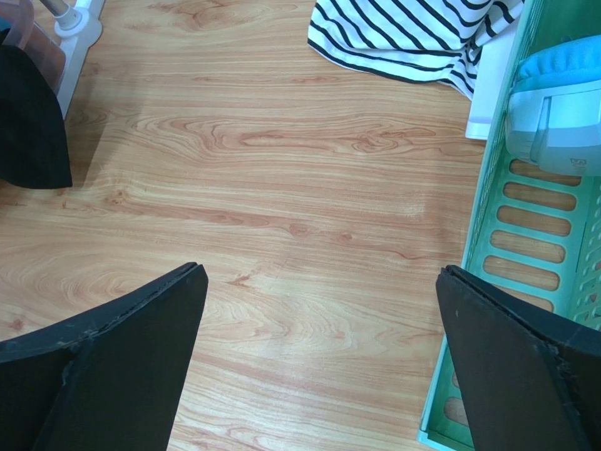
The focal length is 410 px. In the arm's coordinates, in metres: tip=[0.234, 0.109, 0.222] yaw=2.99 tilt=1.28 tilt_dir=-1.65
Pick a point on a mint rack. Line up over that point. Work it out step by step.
Mint rack: at (573, 244)
Where the gripper would land: (379, 338)
Gap right in the picture ~ 0.163 m
Gap up in the picture ~ 0.068 m
Picture right, in the arm's axes = (cos(yaw), sin(yaw)) = (cos(2.99), sin(2.99)) = (-0.989, 0.151)
Picture up, in the arm's axes = (-sin(yaw), cos(yaw)) = (-0.151, -0.989)
Move = gap right * picture right + gap up * picture up = 0.163 * (-0.989, 0.151) + 0.068 * (-0.151, -0.989) = (-0.171, -0.043) m
Target = tip + move = (0.234, 0.109) + (-0.171, -0.043) = (0.063, 0.066) m
Length of the move = sqrt((-0.171)**2 + (-0.043)**2) = 0.176 m
Lined up to begin with (within 0.02 m)? 0.176 >= 0.02, so no
